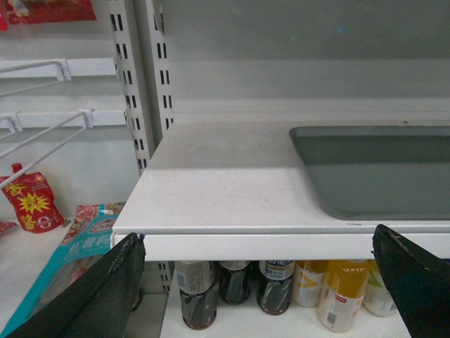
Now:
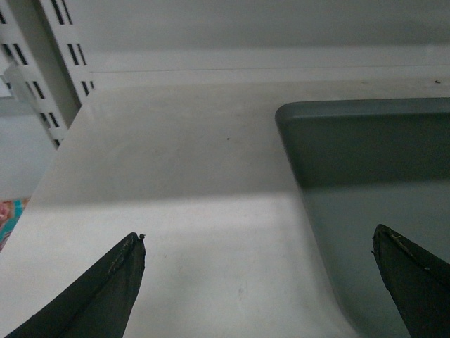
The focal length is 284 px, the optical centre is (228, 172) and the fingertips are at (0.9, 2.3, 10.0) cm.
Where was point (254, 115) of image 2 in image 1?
[276, 135]
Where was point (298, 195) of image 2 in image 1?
[301, 167]
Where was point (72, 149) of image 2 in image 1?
[164, 148]
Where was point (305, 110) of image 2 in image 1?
[309, 131]
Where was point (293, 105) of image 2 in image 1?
[301, 128]
